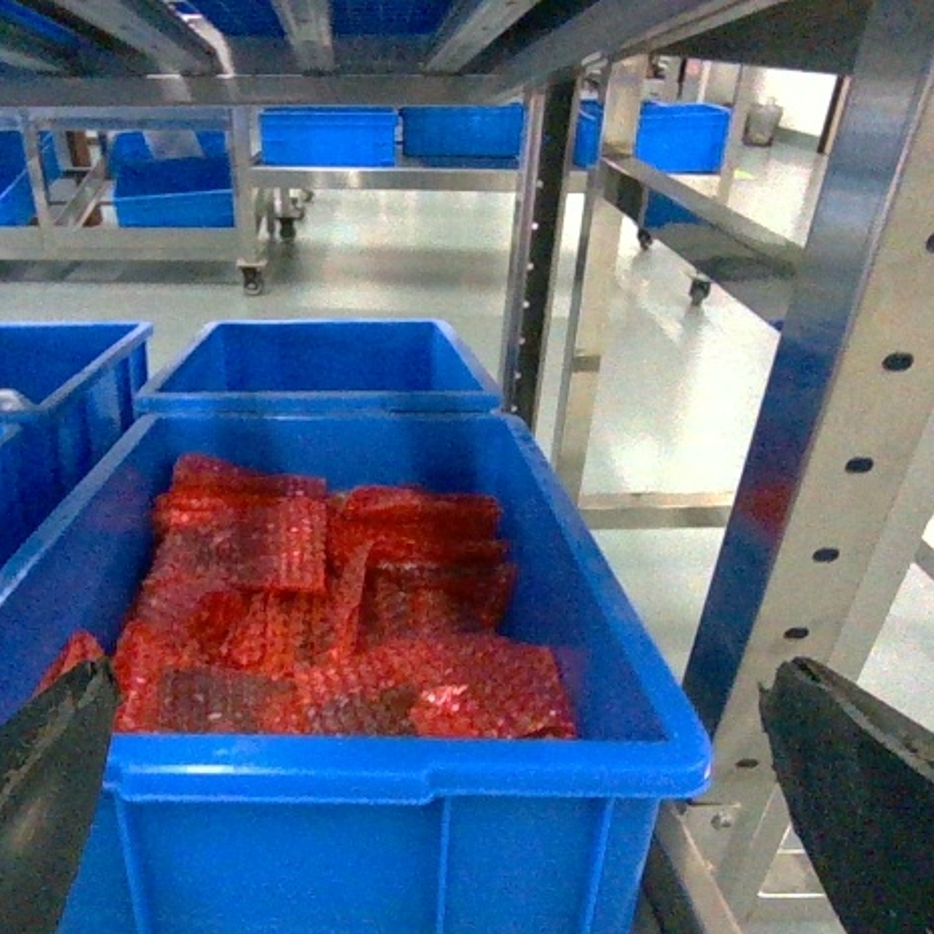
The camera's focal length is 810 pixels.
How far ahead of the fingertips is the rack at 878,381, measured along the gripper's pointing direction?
25.2 cm
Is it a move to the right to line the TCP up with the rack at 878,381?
Yes
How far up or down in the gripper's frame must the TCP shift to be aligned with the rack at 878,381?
5.9 cm down
